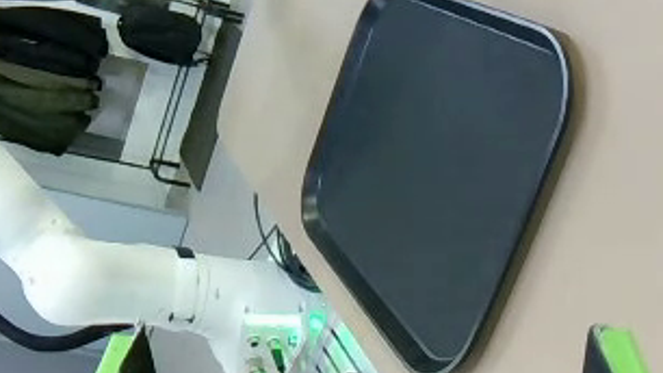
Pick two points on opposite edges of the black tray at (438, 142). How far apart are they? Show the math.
Actual size ≈ 26.4 cm
Edges: (377, 323), (484, 9)
Size in the image = sqrt((484 - 377)^2 + (323 - 9)^2) = 332 px
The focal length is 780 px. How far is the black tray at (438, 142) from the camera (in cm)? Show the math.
Distance = focal length * actual size / size in the image = 780 * 26.4 / 332 = 62.0 cm
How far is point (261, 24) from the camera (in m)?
1.093
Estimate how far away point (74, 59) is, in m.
3.975
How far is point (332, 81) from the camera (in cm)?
83.0
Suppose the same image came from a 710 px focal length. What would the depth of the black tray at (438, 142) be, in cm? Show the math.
Distance = focal length * actual size / size in the image = 710 * 26.4 / 332 = 56.5 cm
